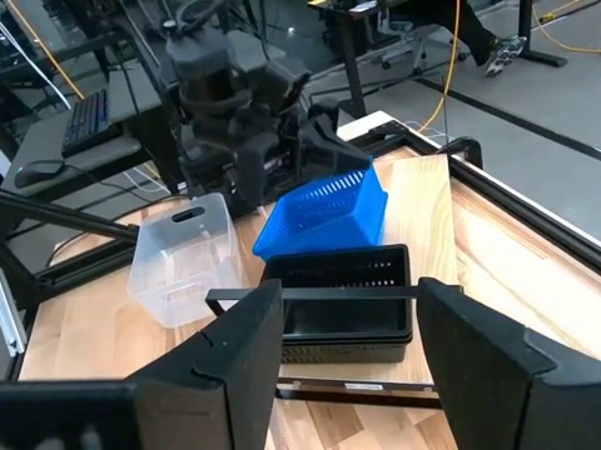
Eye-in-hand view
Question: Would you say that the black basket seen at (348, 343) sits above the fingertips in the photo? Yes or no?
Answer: no

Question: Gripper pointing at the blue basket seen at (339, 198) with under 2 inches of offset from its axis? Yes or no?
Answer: no

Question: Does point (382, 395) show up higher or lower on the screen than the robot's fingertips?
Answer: lower

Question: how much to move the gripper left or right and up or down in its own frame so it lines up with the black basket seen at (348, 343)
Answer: 0.7 inches right, 6.6 inches down

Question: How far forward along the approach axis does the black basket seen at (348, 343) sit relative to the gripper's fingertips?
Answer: 8.0 inches

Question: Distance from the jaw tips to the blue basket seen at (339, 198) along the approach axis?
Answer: 14.9 inches

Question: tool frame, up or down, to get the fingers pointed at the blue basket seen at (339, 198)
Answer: down

